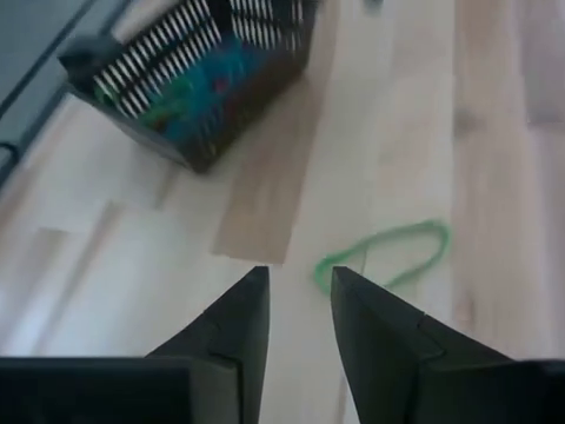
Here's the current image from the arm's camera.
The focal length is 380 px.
Q: Tell me the distance from the camera to the surface at [347, 110]. Give it in mm. No need to be exact.
A: 273 mm.
Q: Farther one, the surface at [480, 97] or the surface at [102, 339]?
A: The surface at [480, 97].
Q: How far does the camera sit from the surface at [405, 370] (mm)? No need to be exact.
A: 63 mm.
Q: Give me the depth of the surface at [384, 114]. Give it in mm. No need to be exact.
A: 265 mm.
Q: quick q: the surface at [266, 137] farther from cam than the surface at [279, 257]? Answer yes or no.
A: Yes.
